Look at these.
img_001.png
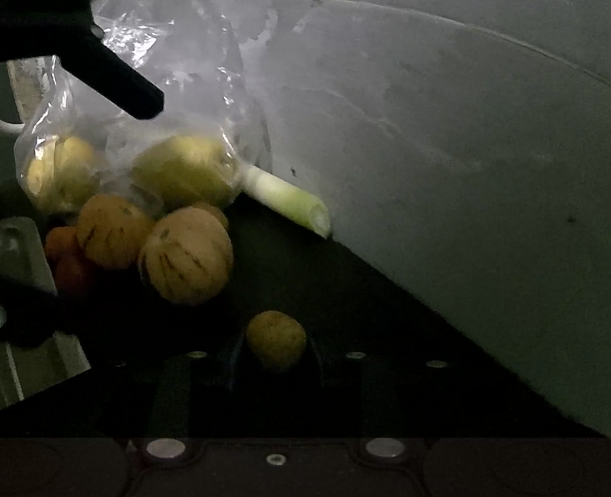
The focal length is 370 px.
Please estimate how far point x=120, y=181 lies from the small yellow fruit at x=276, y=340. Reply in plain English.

0.147 meters

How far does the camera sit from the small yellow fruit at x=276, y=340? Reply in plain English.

Looks like 0.122 meters.

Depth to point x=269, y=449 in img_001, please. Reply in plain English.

Roughly 0.054 meters from the viewpoint.

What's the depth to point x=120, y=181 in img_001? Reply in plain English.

Approximately 0.201 meters.

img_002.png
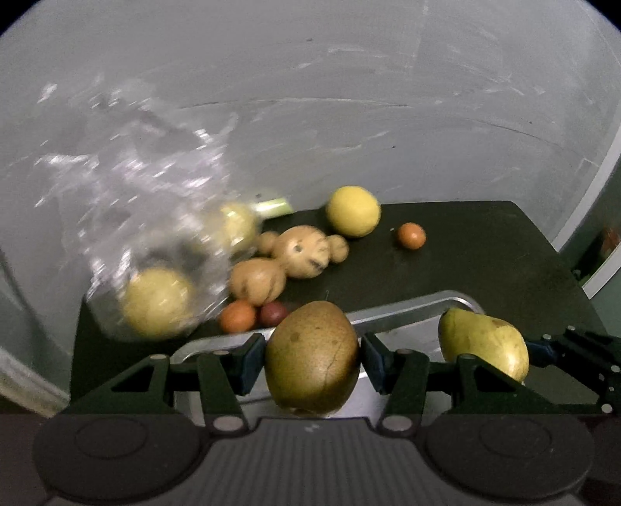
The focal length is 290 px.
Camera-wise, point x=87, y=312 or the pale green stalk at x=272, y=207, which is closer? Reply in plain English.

Point x=87, y=312, by the look of it.

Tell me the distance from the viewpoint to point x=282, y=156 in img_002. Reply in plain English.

It's 0.286 meters away.

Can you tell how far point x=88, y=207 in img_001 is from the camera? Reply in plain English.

About 0.177 meters.

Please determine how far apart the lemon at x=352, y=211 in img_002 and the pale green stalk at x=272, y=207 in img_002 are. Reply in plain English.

The distance is about 0.093 meters.

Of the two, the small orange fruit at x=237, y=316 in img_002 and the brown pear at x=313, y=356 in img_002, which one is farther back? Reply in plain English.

The small orange fruit is deeper.

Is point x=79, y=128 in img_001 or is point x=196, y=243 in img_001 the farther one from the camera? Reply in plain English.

I think point x=79, y=128 in img_001.

